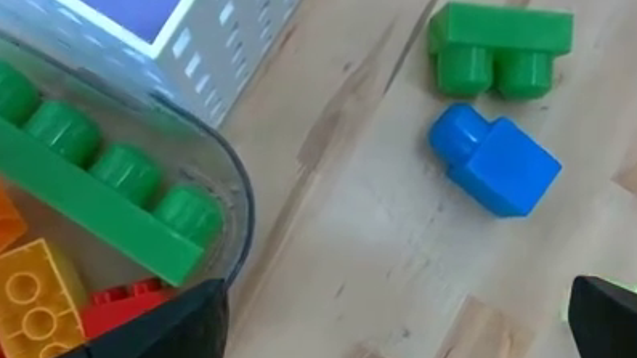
- the green brick near (493, 44) L/R of the fingertips: right
- Image-frame vertical shift to point the jaws at the green brick near (493, 44): up
- the blue brick near (504, 169) lateral offset from jaws (m): 0.058 right
- the green brick near (493, 44) range from camera (m): 0.242
